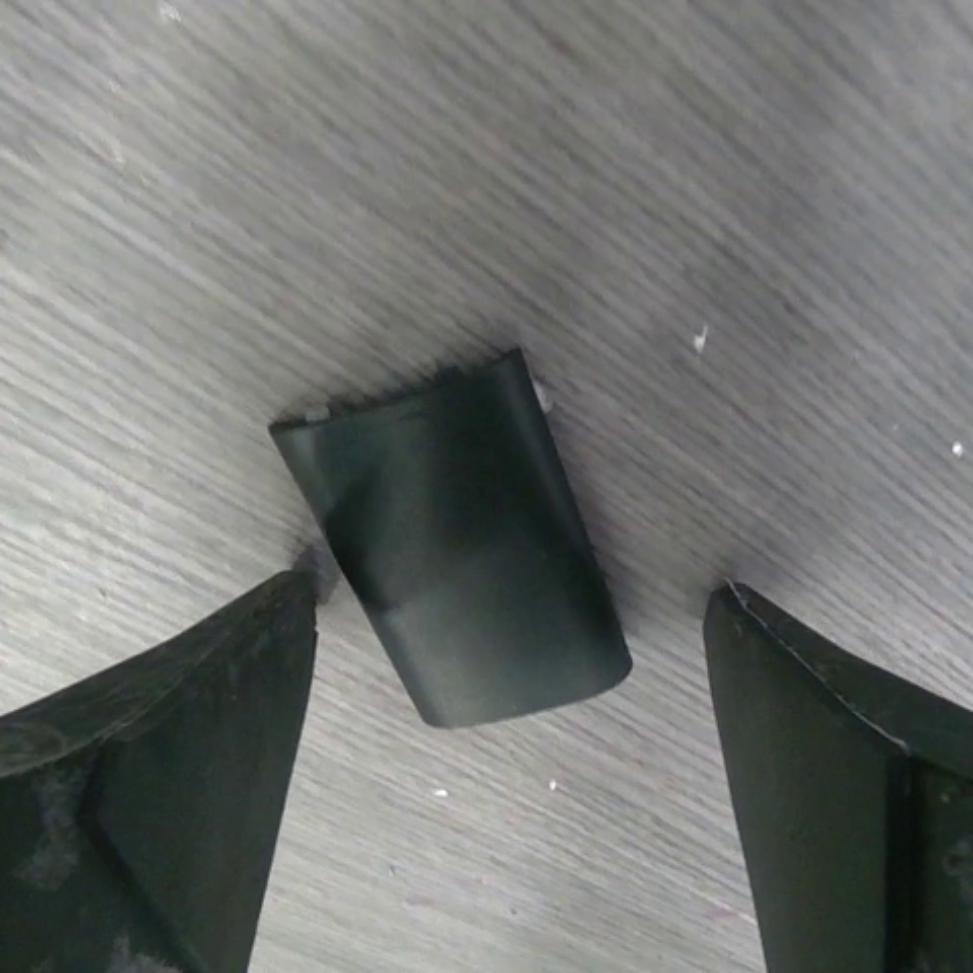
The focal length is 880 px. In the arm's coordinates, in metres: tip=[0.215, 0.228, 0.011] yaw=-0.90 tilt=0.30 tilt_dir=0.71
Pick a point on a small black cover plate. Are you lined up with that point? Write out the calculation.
Small black cover plate: at (453, 536)
Going straight down, the gripper lands at: (507, 588)
Error right in the image ≈ -0.008 m
Error up in the image ≈ 0.018 m
Image right, in the arm's axes = (cos(yaw), sin(yaw)) = (cos(-0.90), sin(-0.90)) = (0.622, -0.783)
Image up, in the arm's axes = (-sin(yaw), cos(yaw)) = (0.783, 0.622)
Move = error right × image right + error up × image up = -0.008 × (0.622, -0.783) + 0.018 × (0.783, 0.622) = (0.009, 0.017) m
Goal = tip + move = (0.215, 0.228) + (0.009, 0.017) = (0.224, 0.245) m
Length of the move = √(0.009² + 0.017²) = 0.019 m
Lined up (within 0.02 m)? 0.019 < 0.02, so yes
